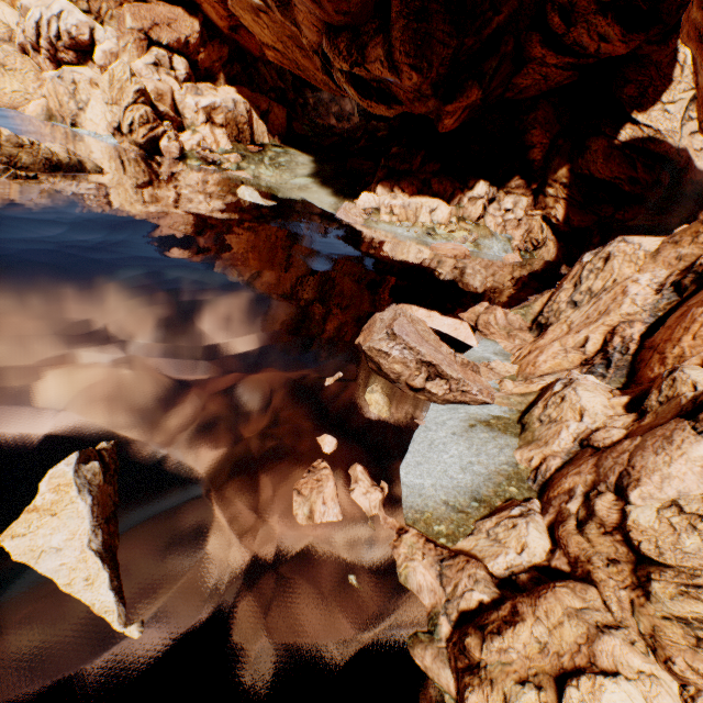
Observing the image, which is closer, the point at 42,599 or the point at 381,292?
the point at 42,599

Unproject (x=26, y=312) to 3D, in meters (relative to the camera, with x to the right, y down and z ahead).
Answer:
(-11.04, -1.33, 11.95)

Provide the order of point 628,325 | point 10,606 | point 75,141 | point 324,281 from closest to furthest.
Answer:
1. point 10,606
2. point 628,325
3. point 324,281
4. point 75,141

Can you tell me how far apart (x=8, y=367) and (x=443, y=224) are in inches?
1548

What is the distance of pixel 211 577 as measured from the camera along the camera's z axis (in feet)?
21.7

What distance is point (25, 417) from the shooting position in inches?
337

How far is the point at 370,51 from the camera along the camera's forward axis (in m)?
30.2

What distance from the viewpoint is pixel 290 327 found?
15.2m

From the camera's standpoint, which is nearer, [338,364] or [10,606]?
[10,606]

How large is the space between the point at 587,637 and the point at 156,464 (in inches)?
350

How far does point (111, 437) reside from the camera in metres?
8.66

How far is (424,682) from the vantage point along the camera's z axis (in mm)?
6035

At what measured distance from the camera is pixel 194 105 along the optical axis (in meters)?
46.0

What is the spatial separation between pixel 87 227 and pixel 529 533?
24.2 metres

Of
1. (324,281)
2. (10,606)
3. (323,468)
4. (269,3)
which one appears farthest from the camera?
(269,3)

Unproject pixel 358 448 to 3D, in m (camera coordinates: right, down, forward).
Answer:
(0.21, 2.83, 10.23)

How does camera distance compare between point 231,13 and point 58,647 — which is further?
point 231,13

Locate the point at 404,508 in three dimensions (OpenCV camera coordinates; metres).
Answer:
(1.35, 3.96, 8.90)

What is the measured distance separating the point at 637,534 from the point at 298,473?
696 cm

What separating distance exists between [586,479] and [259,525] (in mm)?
7233

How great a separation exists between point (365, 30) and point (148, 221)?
2464 centimetres

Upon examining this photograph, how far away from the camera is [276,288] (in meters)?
18.2

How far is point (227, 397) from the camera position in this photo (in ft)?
35.2
